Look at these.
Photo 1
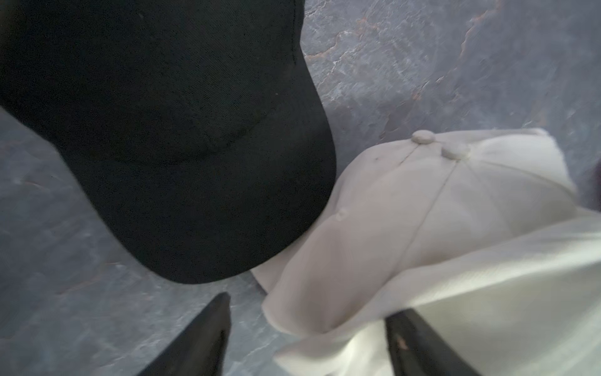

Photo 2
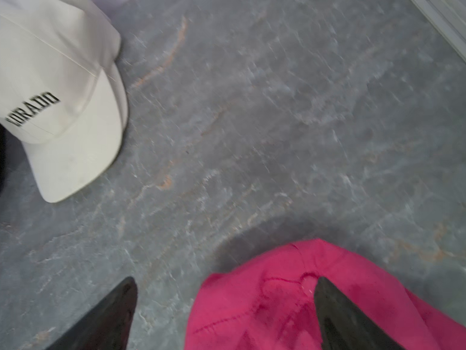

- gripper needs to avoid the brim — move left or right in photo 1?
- right
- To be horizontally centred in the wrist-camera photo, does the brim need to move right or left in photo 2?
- right
